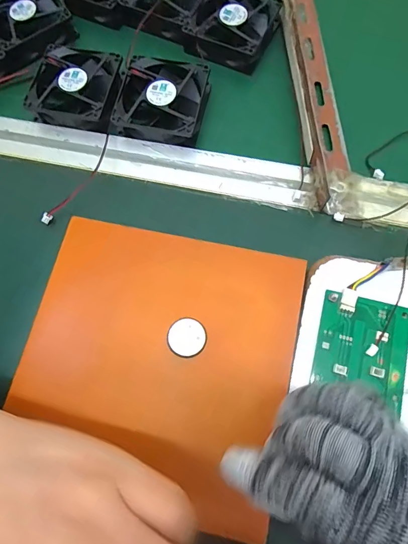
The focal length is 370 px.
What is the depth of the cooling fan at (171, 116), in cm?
35.4
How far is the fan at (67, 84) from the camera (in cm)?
36.7
